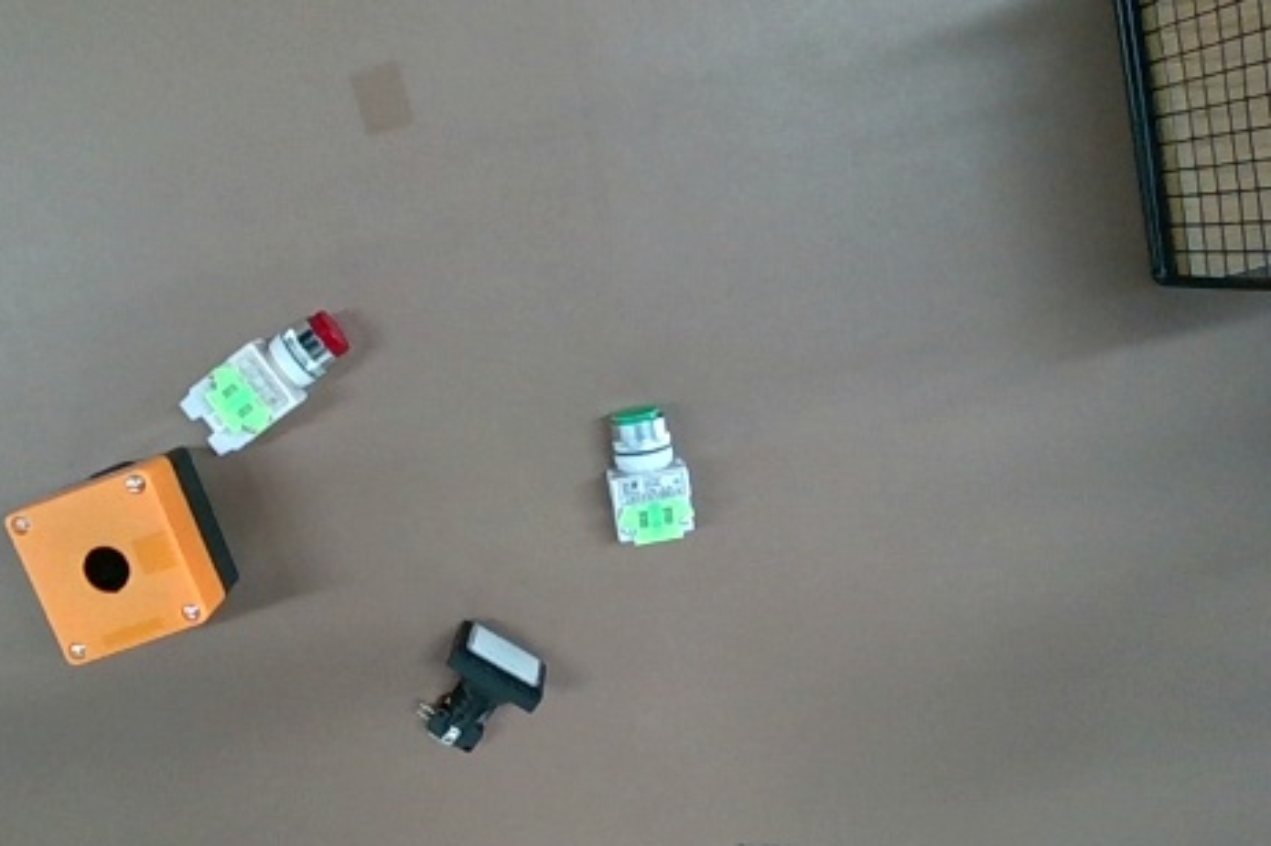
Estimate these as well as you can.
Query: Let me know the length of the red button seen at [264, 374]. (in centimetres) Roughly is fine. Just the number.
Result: 8
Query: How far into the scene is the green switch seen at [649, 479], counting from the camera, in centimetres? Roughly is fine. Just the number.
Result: 51
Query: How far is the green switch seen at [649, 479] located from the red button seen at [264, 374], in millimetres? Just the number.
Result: 189
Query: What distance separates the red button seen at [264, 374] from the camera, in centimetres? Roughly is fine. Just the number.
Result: 50
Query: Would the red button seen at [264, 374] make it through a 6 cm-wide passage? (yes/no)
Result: Yes
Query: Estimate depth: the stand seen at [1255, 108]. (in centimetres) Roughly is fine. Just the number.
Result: 47
